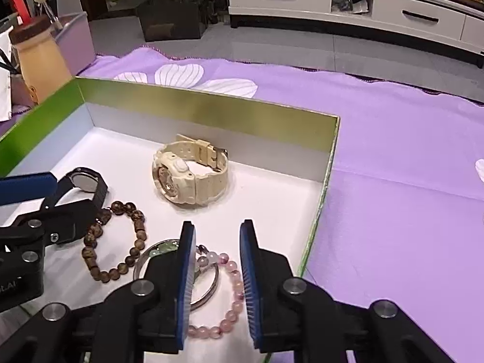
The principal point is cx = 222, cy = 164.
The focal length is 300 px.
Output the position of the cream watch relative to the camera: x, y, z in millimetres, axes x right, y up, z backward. (-33, -21, -225)
